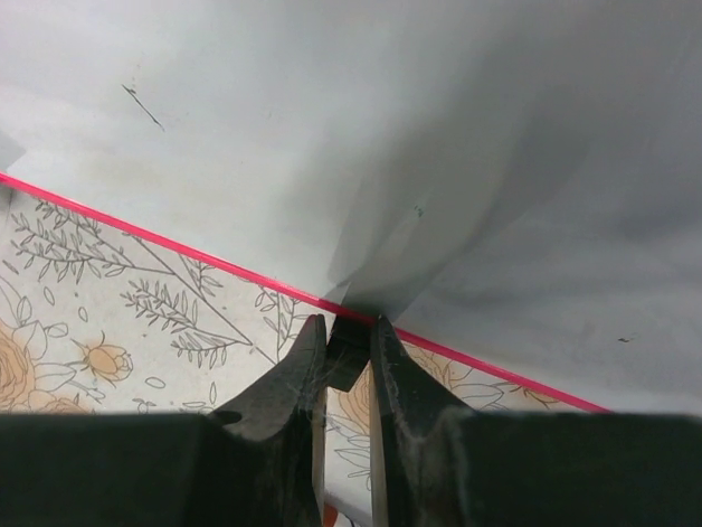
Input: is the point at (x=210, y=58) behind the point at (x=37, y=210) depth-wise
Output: no
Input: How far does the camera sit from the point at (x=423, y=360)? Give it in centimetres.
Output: 17.9
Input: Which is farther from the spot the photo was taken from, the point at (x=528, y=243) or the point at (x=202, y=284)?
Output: point at (x=202, y=284)
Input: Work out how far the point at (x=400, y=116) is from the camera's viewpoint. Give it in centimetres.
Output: 14.1
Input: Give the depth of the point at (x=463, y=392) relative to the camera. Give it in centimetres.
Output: 18.1
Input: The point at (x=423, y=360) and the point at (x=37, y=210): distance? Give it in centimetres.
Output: 15.8
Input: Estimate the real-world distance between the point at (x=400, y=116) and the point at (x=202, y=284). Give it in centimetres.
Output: 9.7
